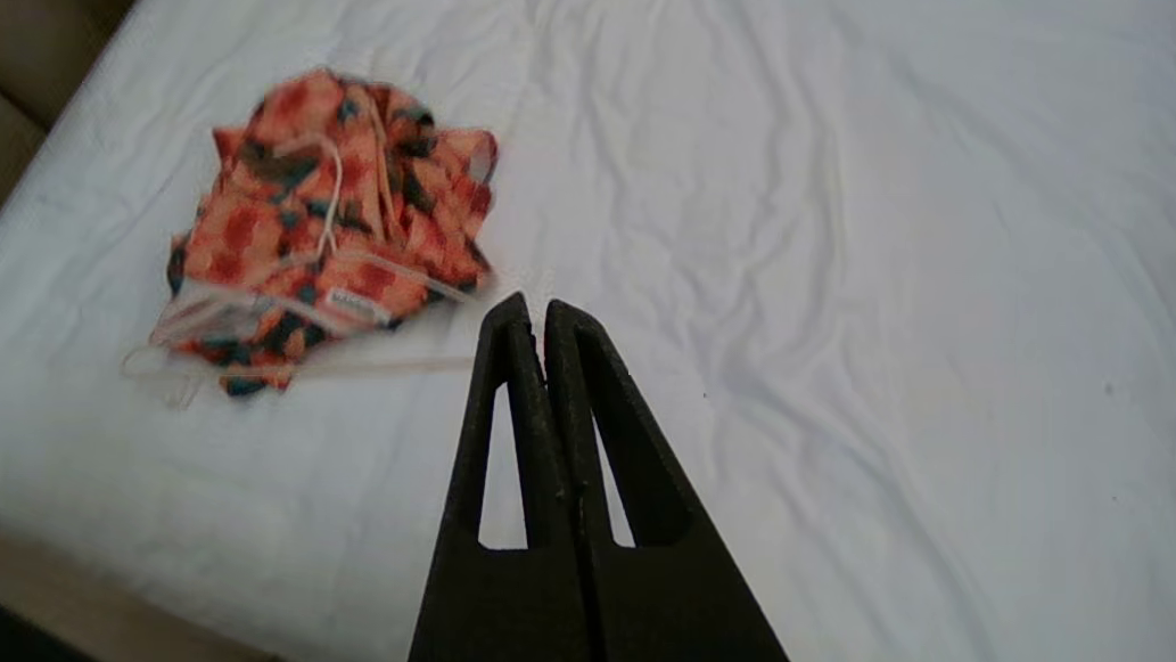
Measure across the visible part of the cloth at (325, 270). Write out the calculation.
True size ~ 33.7 cm
Endpoints: (282, 388), (394, 88)
Size in the image = sqrt((394 - 282)**2 + (388 - 88)**2) = 320 px
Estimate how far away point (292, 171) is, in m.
0.724
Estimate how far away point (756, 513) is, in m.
0.558
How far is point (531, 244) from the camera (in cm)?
70.2
